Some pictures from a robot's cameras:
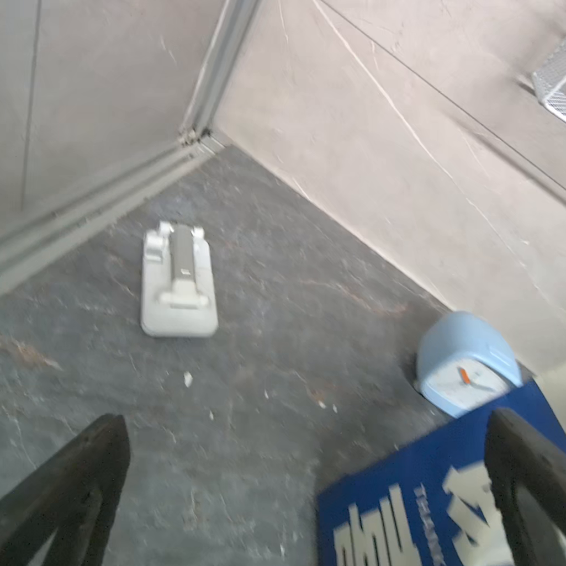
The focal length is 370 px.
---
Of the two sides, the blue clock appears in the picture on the right.
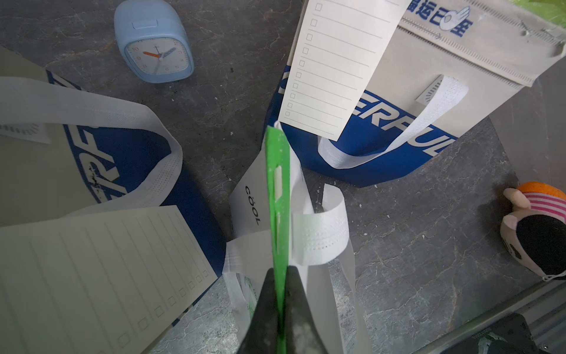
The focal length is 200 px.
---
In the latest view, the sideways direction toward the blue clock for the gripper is left.
